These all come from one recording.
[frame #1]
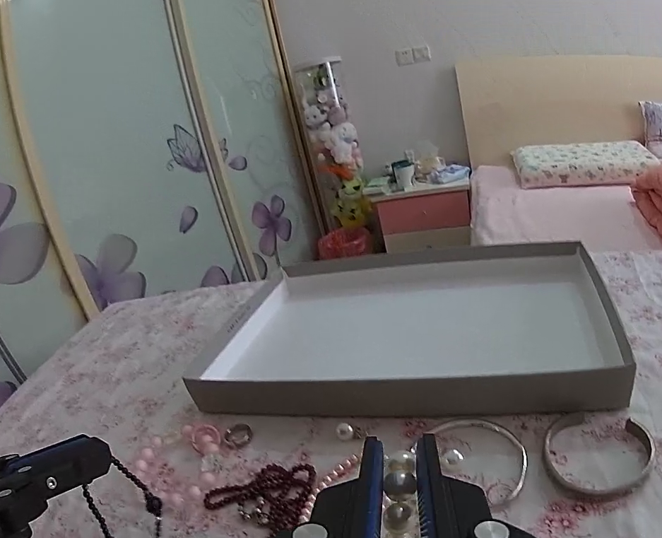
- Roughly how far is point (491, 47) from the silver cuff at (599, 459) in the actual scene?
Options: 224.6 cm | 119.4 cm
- 224.6 cm
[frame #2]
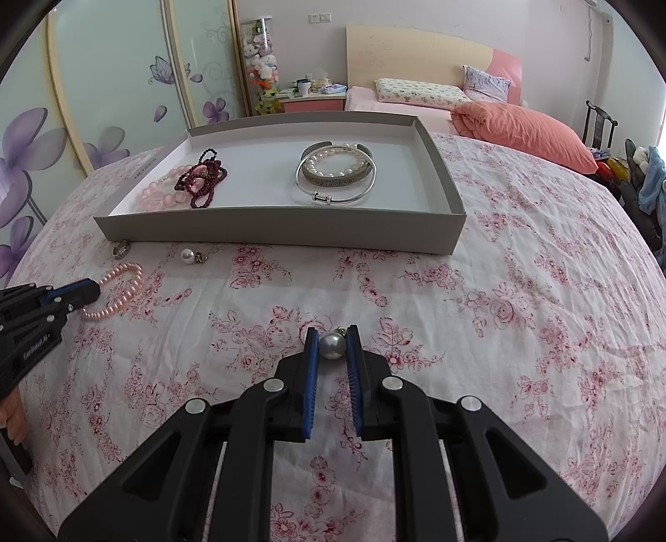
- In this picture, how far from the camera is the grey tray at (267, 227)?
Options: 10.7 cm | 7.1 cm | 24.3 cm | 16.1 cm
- 16.1 cm
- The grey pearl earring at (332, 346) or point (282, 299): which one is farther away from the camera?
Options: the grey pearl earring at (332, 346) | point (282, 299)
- point (282, 299)
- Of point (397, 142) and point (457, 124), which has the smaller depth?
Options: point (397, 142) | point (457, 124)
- point (397, 142)
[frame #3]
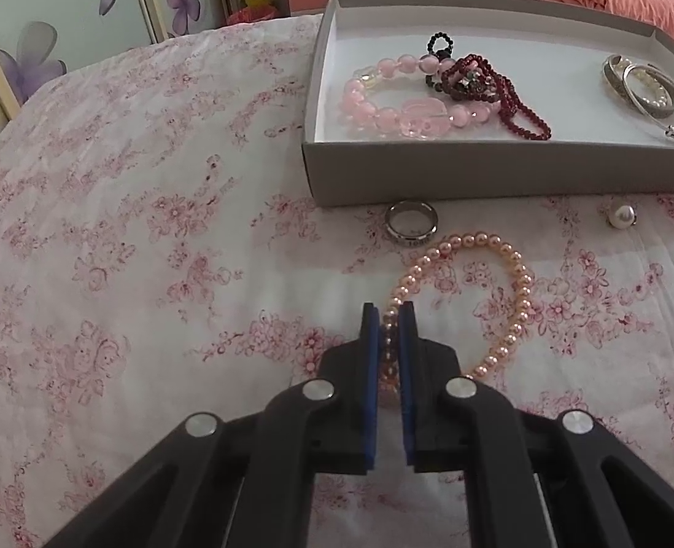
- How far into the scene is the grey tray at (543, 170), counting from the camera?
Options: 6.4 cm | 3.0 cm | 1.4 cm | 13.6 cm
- 13.6 cm
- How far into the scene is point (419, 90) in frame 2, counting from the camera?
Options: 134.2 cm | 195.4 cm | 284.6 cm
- 134.2 cm
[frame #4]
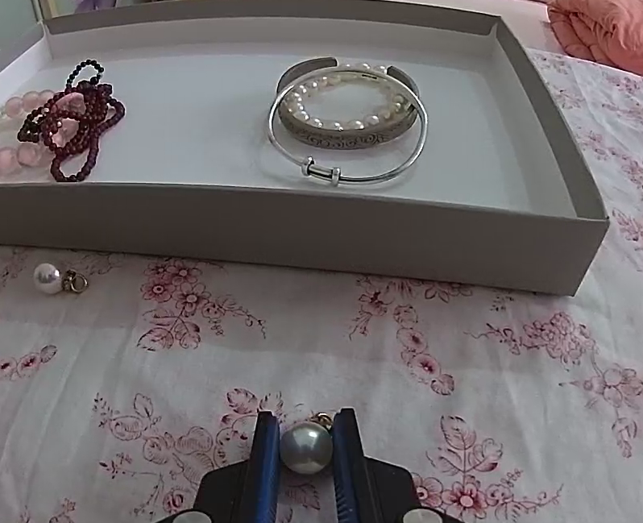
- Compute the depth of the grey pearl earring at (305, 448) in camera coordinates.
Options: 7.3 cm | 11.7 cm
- 11.7 cm
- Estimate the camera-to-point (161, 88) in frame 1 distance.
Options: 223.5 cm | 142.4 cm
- 142.4 cm
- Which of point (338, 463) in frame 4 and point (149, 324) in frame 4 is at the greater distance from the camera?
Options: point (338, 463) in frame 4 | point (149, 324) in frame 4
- point (149, 324) in frame 4
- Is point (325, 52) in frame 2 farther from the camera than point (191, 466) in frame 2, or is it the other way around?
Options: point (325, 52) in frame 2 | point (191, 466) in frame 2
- point (325, 52) in frame 2
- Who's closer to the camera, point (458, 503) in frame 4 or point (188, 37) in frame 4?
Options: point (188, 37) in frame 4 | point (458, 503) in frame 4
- point (458, 503) in frame 4
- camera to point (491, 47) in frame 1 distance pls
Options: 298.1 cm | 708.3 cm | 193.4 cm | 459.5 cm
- 193.4 cm
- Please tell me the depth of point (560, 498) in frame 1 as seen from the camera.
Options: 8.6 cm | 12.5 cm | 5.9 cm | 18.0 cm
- 18.0 cm
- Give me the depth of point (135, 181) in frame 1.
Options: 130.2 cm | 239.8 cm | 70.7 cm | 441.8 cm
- 130.2 cm
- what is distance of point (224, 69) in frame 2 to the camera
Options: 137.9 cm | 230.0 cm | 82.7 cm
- 137.9 cm
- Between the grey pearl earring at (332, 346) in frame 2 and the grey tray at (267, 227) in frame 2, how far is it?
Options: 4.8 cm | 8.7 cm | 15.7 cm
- 8.7 cm
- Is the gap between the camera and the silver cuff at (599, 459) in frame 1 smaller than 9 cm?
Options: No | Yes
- No
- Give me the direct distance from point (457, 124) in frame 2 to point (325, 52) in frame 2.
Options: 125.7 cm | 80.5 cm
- 125.7 cm
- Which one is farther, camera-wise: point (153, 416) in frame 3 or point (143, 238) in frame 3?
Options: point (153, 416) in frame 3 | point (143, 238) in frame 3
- point (143, 238) in frame 3
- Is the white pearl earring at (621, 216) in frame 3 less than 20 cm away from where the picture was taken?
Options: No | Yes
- Yes
